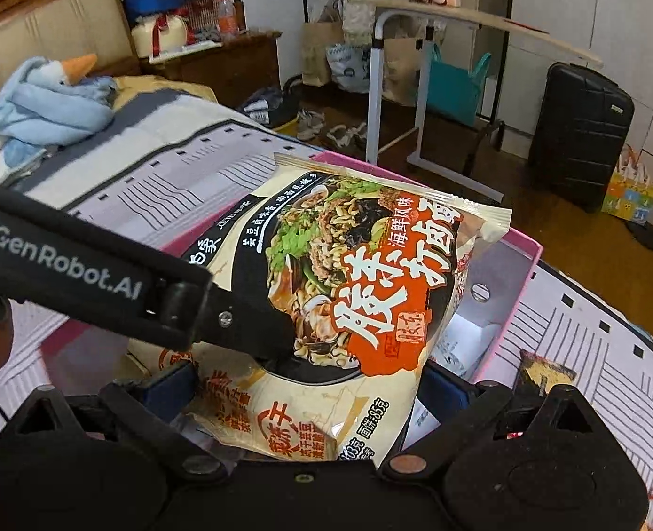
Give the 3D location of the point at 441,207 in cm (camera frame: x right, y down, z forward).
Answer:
(5.1, -2.6, 14.8)

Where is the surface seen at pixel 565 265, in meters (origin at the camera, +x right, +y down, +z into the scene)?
(0.780, -0.013, 0.950)

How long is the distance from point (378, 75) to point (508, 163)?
0.87 metres

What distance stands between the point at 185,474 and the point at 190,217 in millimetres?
400

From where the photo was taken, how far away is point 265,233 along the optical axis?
155mm

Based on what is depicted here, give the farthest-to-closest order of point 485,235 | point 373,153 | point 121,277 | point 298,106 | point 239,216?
point 298,106 → point 373,153 → point 239,216 → point 485,235 → point 121,277

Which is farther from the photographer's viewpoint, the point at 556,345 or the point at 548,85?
the point at 548,85

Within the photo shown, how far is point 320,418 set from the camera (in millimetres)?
109

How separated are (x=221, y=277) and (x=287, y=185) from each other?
2.54 inches

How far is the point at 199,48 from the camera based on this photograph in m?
0.87

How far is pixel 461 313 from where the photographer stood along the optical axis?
303 millimetres

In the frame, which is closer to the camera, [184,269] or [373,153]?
[184,269]

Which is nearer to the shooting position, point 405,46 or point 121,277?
point 121,277

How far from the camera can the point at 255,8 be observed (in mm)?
1243

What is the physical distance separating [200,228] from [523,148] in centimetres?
156.9

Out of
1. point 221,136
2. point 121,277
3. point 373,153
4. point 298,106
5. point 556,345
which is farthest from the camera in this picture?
point 298,106

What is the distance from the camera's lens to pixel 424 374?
0.12 meters

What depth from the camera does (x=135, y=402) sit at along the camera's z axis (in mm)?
72

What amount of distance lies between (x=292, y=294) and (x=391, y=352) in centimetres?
4.4

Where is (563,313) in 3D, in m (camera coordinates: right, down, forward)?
(0.250, 0.046, 0.304)

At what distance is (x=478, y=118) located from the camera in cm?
128.7

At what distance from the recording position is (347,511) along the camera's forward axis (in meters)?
0.04

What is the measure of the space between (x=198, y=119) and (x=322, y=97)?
1.12 metres
